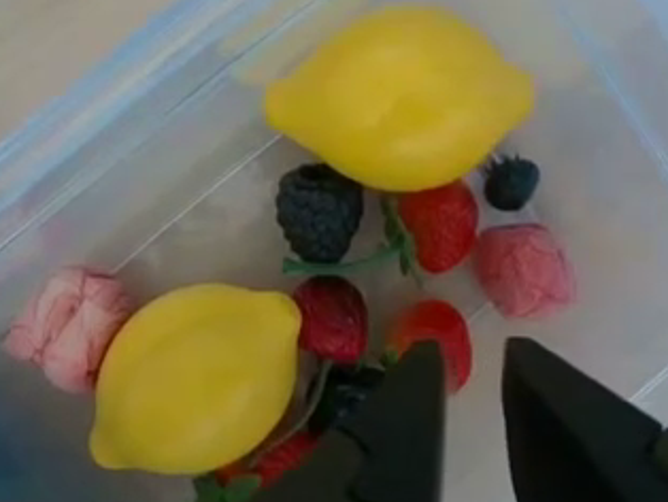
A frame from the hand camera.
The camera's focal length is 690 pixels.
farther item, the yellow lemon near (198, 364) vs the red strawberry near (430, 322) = red strawberry
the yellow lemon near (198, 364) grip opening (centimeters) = 4.5
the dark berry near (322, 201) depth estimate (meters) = 0.174
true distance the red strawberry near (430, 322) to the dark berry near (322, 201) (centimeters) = 4.6
